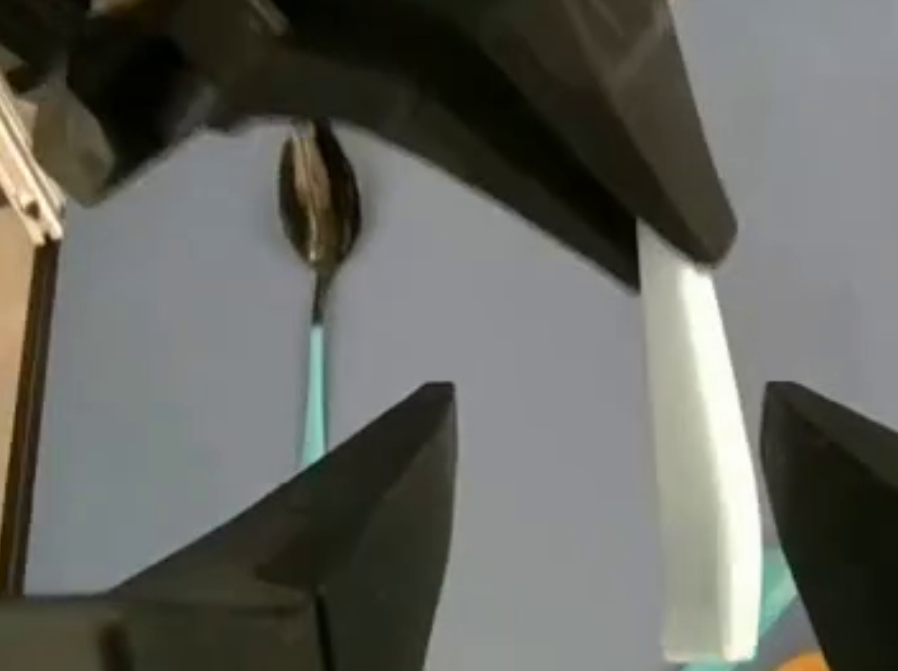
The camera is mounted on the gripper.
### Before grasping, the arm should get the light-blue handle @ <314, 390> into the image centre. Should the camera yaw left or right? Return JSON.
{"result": "left"}

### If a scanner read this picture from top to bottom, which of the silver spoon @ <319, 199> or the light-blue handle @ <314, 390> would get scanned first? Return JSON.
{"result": "the silver spoon"}

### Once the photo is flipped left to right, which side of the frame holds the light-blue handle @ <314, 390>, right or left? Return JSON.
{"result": "right"}

